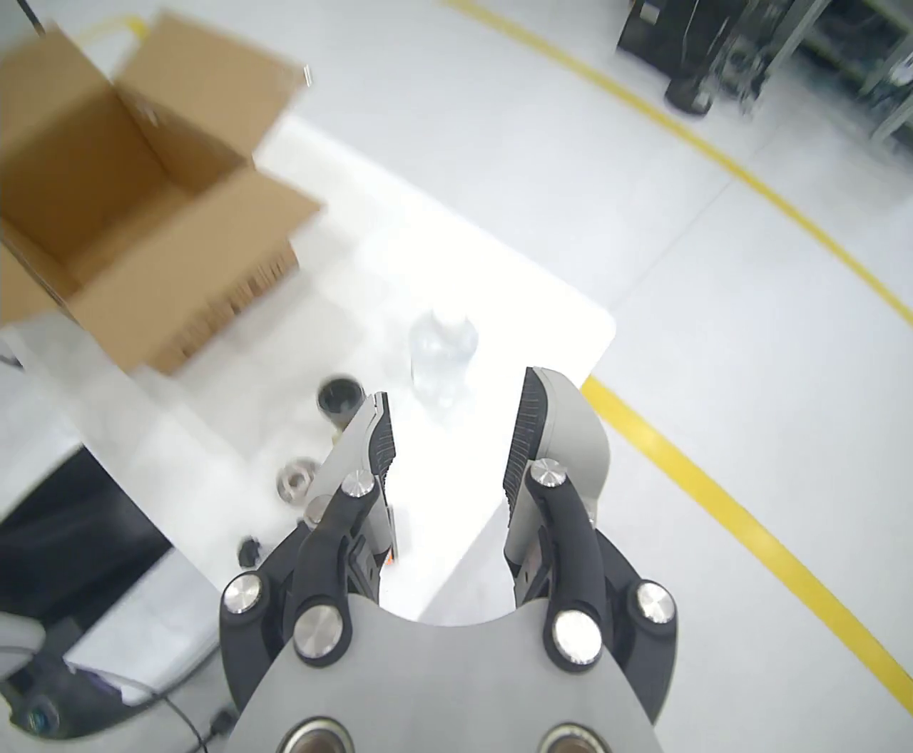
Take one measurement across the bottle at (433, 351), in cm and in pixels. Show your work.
Real span ≈ 6.4 cm
Opposite edges: (408, 342), (468, 364)
Span in pixels = sqrt((468 - 408)^2 + (364 - 342)^2) = 64 px
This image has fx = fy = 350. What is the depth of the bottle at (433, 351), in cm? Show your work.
Depth = focal length * real span / span in pixels = 350 * 6.4 / 64 = 35.0 cm
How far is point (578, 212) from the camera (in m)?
1.45
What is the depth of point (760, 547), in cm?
101.3
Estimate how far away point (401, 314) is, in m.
0.50
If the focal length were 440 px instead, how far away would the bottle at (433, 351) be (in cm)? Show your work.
Depth = focal length * real span / span in pixels = 440 * 6.4 / 64 = 44.0 cm
